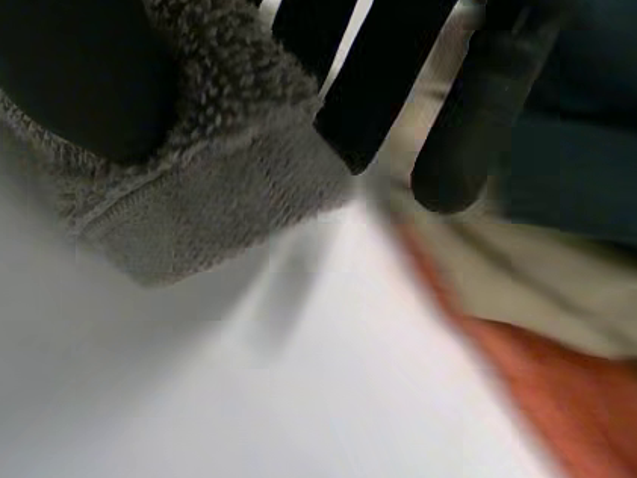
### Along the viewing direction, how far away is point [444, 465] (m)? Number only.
0.206

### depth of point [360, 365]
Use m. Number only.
0.199

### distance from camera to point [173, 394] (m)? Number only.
0.144

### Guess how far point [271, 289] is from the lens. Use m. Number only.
0.185

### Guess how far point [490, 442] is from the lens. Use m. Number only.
0.232

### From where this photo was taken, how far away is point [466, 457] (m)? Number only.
0.217

